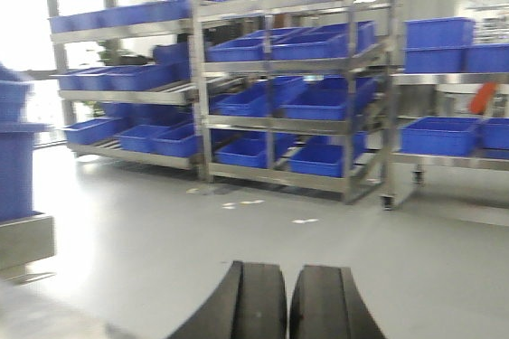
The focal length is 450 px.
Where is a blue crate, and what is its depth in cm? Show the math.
Pixel: (438, 32)
Edges: (406, 33), (472, 32)
Size in pixels = √((472 - 406)² + (33 - 32)²) = 66 px
Actual size ≈ 38.5 cm
Distance = focal length × actual size / size in pixels = 450 × 38.5 / 66 = 262.5 cm
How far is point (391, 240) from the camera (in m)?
2.416
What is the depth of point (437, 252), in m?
2.256
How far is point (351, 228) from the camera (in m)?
2.612
